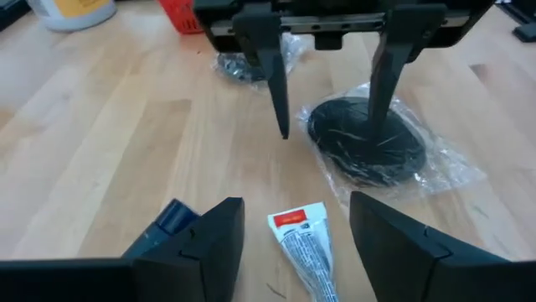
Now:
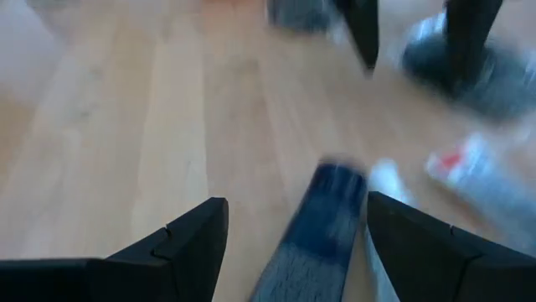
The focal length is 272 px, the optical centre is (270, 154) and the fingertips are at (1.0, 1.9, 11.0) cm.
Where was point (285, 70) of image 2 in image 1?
[208, 115]
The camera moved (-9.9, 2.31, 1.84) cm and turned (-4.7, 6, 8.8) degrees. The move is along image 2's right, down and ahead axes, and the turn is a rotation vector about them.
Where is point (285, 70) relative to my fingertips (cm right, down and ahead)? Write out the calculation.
Same point in image 1: (208, 115)
Lens distortion: small
With the camera's turn undone = (208, 115) rotated by (4.7, -6, -8.8) degrees = (169, 103)
Disparity in x = 169 − 285 = -116 px
Pixels from centre = 169 − 270 = -101 px
Depth = (focal length × move right − pixels from centre × move ahead) ÷ disparity = (272 × (-9.9) − (-101) × 1.84) ÷ (-116) = (-2692.8 − (-185.84)) ÷ (-116) = -2506.96 ÷ (-116) = 21.6 cm
Right of the camera = (x − centre x) × depth ÷ focal length = (285 − 270) × 21.6 ÷ 272 = 1.2 cm
Down from the camera = (y − centre y) × depth ÷ focal length = (70 − 154) × 21.6 ÷ 272 = -6.7 cm
Offset = (right, down, depth) − fingertips = (1.2, -6.7, 21.6) − (1.0, 1.9, 11.0) = (0.2, -8.6, 10.6) cm
Between the fingers? no
